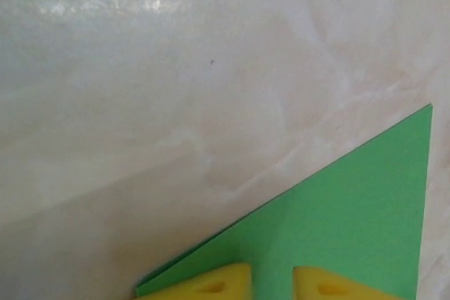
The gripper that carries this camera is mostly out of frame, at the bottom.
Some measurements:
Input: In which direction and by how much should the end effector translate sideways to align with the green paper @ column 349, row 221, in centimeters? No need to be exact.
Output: For the green paper @ column 349, row 221: 2 cm to the right.
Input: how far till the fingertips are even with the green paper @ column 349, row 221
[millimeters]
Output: 25 mm ahead.
